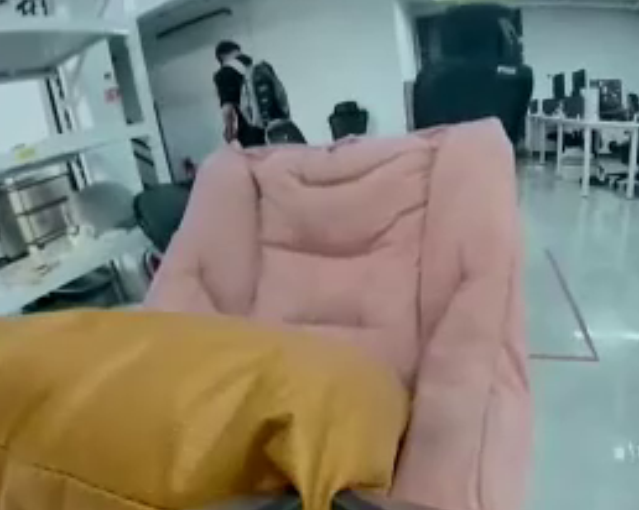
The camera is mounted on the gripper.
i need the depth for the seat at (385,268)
approximately 0.685 m

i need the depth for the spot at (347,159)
approximately 0.723 m

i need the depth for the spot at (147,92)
approximately 1.436 m

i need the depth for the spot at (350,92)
approximately 4.599 m

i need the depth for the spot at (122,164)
approximately 1.767 m

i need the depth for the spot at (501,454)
approximately 0.298 m

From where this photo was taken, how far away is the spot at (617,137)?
approximately 3.744 m

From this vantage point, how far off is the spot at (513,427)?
approximately 0.334 m

